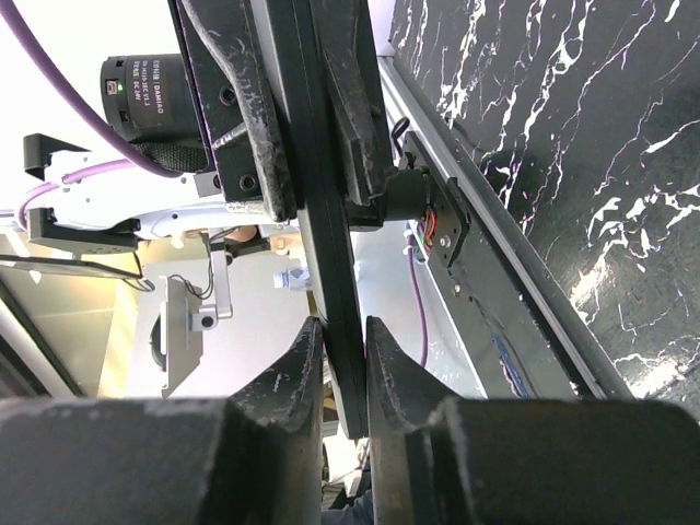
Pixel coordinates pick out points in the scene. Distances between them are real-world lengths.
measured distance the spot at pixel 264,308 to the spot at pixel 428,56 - 106.6 in
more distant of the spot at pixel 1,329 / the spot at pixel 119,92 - The spot at pixel 1,329
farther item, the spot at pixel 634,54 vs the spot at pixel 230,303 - The spot at pixel 230,303
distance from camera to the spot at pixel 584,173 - 11.6 in
